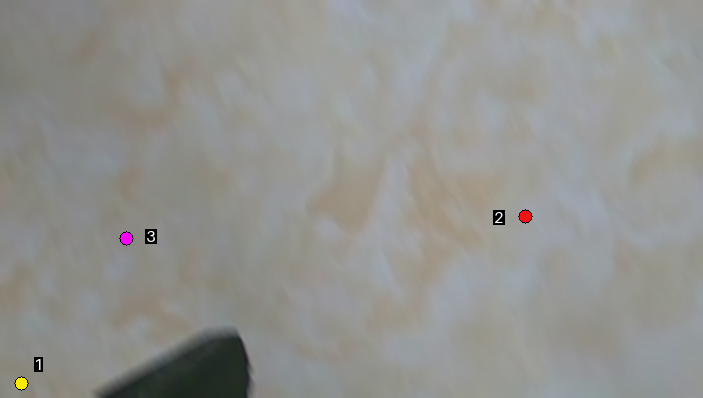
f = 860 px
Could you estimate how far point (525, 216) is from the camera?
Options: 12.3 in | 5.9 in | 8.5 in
12.3 in
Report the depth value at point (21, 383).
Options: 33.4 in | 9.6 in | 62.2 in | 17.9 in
17.9 in
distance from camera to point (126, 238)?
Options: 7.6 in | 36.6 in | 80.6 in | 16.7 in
16.7 in
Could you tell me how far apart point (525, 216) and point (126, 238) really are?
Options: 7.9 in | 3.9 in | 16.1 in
7.9 in
